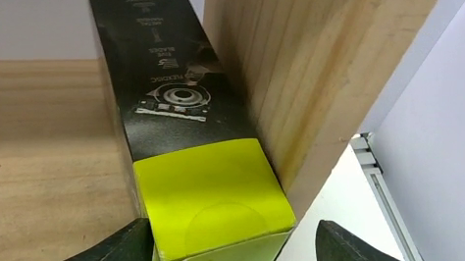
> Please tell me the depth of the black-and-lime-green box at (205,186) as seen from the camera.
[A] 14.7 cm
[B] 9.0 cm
A
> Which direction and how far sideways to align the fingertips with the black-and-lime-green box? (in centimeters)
left: 0.8 cm
